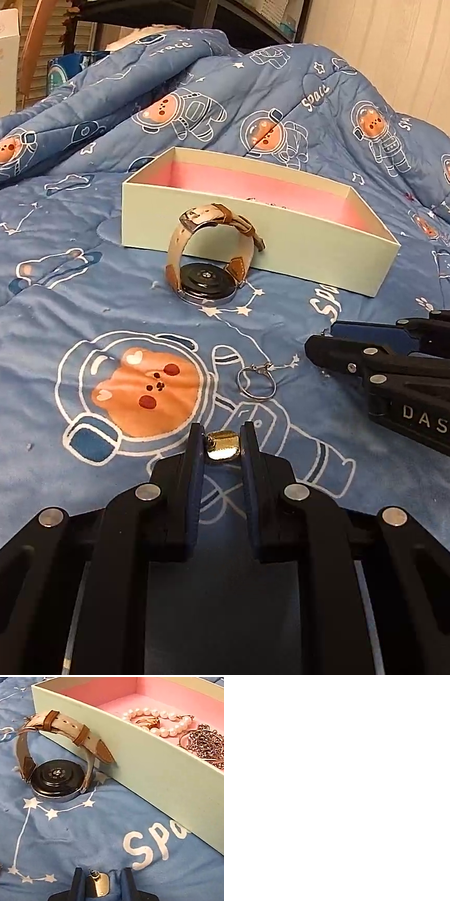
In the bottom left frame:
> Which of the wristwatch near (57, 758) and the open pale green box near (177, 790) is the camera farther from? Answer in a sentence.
In terms of distance to the camera, between the wristwatch near (57, 758) and the open pale green box near (177, 790) the larger belongs to the wristwatch.
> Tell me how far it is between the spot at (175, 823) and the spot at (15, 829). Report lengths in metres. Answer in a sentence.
The 3D distance between the spot at (175, 823) and the spot at (15, 829) comes to 0.099 metres.
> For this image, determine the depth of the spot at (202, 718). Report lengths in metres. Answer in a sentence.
In camera coordinates, the spot at (202, 718) has a depth of 0.244 metres.
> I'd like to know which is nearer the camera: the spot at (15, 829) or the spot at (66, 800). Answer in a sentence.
Looking at the spot at (15, 829) and the spot at (66, 800), the camera sits closer to the spot at (15, 829).
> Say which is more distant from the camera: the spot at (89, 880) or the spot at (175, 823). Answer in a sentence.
As for the spot at (89, 880) and the spot at (175, 823), the farther away is the spot at (175, 823).
